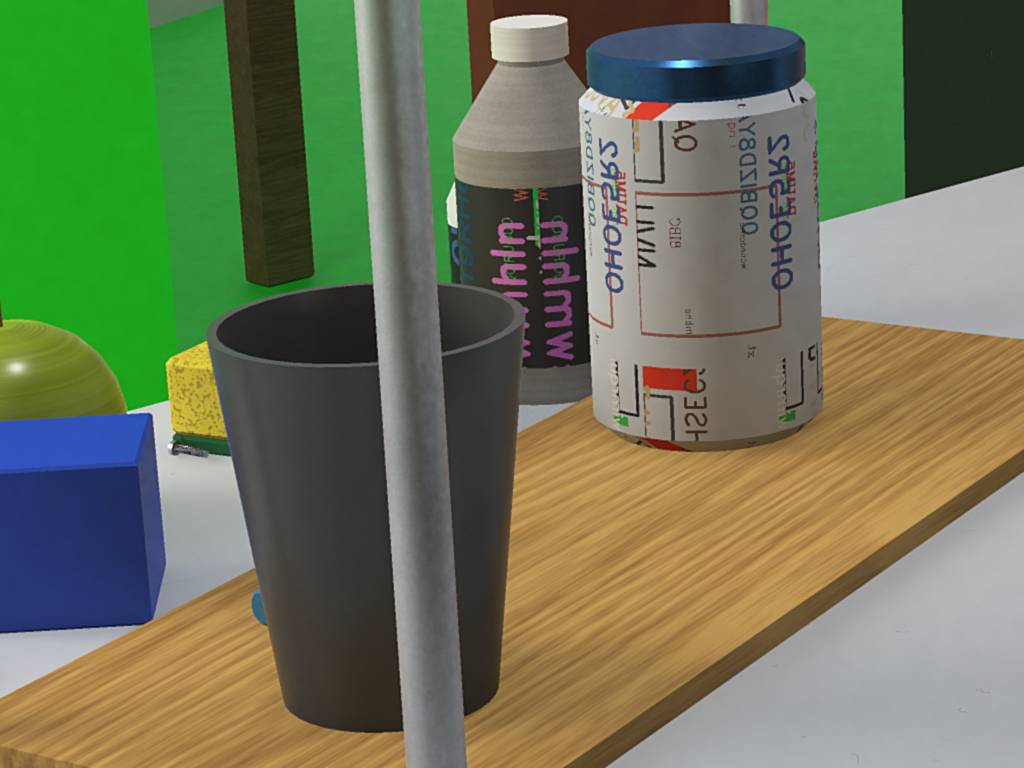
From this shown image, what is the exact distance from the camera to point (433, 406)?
73.0 centimetres

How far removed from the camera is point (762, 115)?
1.041 metres

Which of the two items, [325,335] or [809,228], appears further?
[809,228]

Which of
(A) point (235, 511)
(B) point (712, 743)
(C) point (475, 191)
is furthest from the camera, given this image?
(C) point (475, 191)

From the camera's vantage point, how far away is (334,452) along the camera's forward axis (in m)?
0.812

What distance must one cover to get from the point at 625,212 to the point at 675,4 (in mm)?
2053

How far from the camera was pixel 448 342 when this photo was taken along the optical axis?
881mm

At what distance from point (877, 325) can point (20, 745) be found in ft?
1.606

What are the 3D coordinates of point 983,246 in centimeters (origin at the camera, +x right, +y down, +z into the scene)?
(21.7, -6.3, 137.5)

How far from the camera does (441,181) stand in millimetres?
4441

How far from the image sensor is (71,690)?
0.889m

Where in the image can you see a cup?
[340,492]

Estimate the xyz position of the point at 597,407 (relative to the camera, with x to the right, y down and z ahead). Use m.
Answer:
(0.031, 0.009, 1.098)

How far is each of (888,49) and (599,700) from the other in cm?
451.1

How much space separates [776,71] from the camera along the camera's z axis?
1.045 metres

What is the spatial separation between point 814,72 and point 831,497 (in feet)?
13.594

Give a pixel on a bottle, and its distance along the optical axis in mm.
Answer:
[529,202], 1148 mm

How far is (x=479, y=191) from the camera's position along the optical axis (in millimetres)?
1156

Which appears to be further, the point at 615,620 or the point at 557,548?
the point at 557,548
